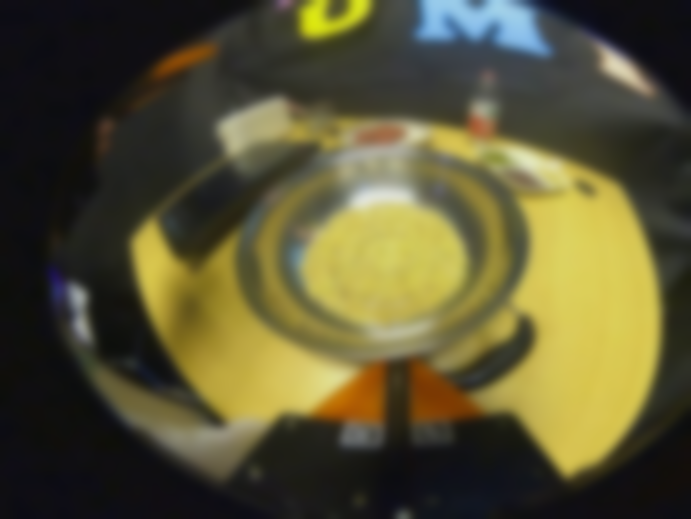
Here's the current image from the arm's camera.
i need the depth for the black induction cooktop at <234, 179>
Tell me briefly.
Its depth is about 36.1 centimetres.
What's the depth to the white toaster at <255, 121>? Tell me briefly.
Maybe 48.6 centimetres.
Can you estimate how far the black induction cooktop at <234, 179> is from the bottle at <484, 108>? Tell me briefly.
I'd say 49.9 centimetres.
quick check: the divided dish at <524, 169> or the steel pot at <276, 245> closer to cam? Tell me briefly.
Should be the steel pot.
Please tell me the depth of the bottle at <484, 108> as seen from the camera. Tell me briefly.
Close to 29.7 centimetres.
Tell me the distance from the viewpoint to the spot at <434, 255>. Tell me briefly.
I'd say 21.3 centimetres.
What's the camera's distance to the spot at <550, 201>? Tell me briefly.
Approximately 24.4 centimetres.
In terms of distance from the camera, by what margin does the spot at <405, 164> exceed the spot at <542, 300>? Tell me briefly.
The spot at <405, 164> is farther by 8.4 centimetres.
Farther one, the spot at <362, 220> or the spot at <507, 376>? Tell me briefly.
The farther one is the spot at <362, 220>.
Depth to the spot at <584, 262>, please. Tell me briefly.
About 16.8 centimetres.
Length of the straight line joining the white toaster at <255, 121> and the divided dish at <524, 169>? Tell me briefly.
Around 65.0 centimetres.
